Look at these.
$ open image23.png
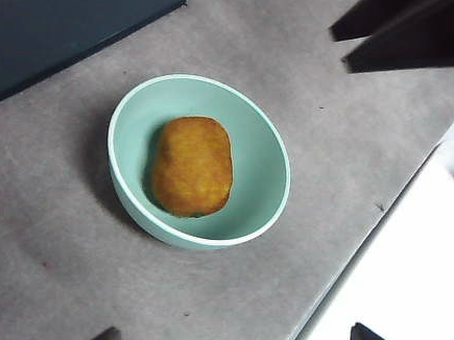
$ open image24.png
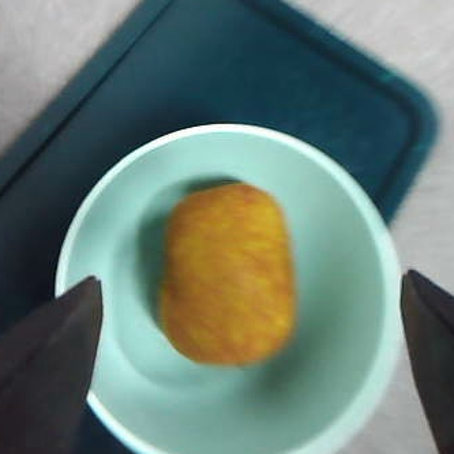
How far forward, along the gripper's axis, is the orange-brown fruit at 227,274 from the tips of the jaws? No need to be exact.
Approx. 4 in
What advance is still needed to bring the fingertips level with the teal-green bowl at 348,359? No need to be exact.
Approx. 3 in
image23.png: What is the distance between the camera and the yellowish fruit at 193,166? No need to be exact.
Approx. 12 in
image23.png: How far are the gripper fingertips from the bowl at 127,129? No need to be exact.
Approx. 9 in
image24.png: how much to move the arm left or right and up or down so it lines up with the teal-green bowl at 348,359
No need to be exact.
1 in to the right, 3 in down
